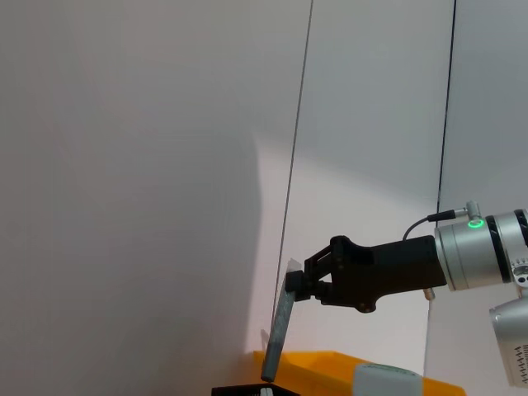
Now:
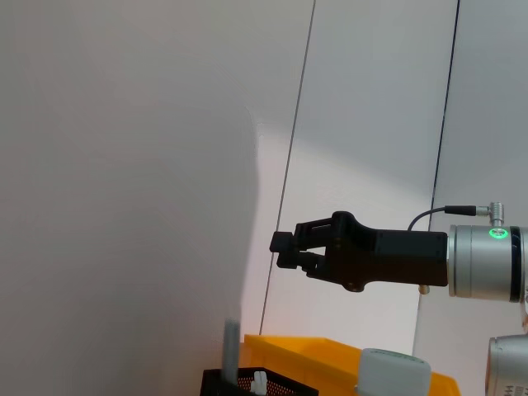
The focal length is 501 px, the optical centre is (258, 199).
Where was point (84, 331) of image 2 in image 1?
[97, 355]
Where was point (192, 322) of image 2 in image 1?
[202, 342]
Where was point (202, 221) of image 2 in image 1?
[207, 242]
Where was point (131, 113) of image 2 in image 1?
[134, 143]
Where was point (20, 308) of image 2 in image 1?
[35, 336]
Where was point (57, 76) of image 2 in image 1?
[62, 112]
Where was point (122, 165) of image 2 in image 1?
[128, 193]
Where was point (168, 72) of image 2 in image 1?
[169, 101]
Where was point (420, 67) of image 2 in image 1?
[416, 80]
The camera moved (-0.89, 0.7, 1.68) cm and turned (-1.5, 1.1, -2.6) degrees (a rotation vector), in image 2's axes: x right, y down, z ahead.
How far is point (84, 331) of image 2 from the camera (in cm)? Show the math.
Match in image 1: (97, 355)
Lens distortion: small
With the camera's turn undone = (97, 355) rotated by (1.5, -1.1, 2.6) degrees = (81, 334)
Shift in x = 81 − 84 = -3 px, too small to triangulate
Depth by eye ≈ 45.8 cm
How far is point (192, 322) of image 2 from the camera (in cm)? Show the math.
Match in image 1: (202, 342)
Lens distortion: small
With the camera's turn undone = (202, 342) rotated by (1.5, -1.1, 2.6) degrees = (187, 325)
Shift in x = 187 − 192 = -5 px, too small to triangulate
Depth by eye ≈ 54.2 cm
